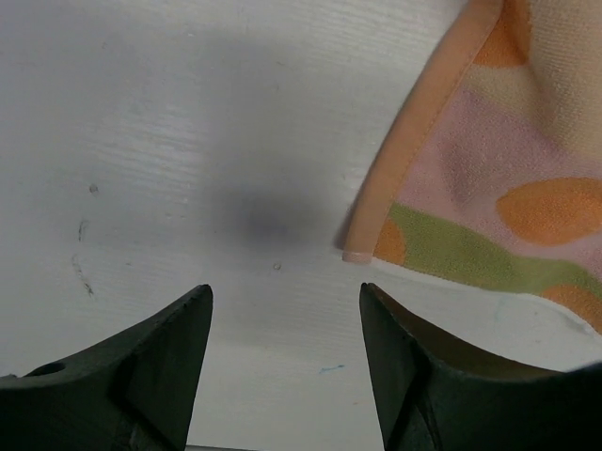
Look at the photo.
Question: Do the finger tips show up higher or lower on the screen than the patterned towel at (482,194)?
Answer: lower

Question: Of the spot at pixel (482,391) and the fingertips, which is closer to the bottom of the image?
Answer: the spot at pixel (482,391)

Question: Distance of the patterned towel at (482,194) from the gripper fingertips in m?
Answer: 0.109

